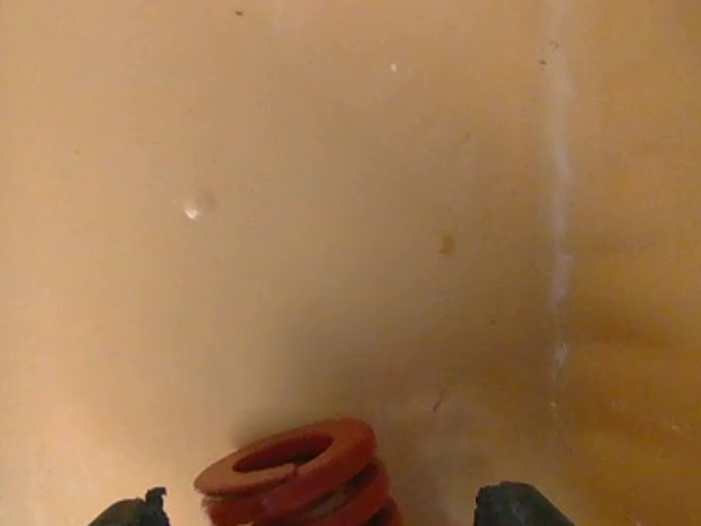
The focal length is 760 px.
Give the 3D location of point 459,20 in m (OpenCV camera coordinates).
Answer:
(0.020, -0.046, 0.145)

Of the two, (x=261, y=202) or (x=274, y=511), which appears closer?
(x=274, y=511)

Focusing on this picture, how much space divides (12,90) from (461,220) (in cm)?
8.5

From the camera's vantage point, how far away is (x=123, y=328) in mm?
133

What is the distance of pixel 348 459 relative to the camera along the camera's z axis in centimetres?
11.1

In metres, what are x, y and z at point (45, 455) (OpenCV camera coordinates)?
(-0.054, 0.034, 0.129)

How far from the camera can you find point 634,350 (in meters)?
0.128

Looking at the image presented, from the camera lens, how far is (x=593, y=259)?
0.139 metres

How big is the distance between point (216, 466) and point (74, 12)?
85 millimetres

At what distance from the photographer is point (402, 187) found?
5.58 inches

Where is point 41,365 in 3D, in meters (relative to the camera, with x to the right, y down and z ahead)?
(-0.055, 0.018, 0.130)

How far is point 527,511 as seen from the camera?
8.2cm

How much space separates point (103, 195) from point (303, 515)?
6.6 cm

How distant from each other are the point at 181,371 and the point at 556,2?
9.8 cm

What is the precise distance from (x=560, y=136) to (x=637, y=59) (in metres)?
0.020

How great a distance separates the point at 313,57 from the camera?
140mm

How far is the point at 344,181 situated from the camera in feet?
0.460

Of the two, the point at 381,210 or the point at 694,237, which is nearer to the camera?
the point at 694,237

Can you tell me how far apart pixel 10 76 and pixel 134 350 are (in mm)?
54

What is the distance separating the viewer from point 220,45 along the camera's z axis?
0.451 feet
